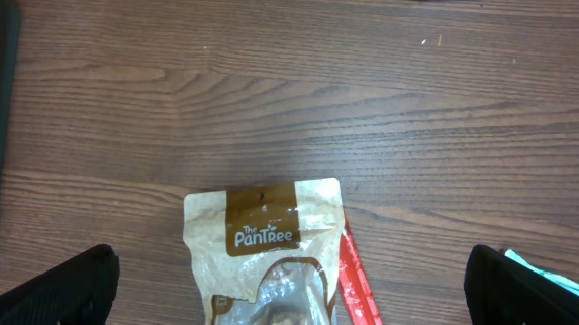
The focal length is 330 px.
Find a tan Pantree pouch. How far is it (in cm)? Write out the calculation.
Pixel: (262, 232)
Opposite edges: (191, 253), (338, 253)
Size in pixels = 338 - 191 = 147 px
Actual size: about 14.2 cm
Depth = focal length * actual size / size in pixels = 330 * 14.2 / 147 = 31.9 cm
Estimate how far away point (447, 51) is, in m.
0.346
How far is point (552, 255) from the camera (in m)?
0.322
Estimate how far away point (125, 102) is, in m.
0.349
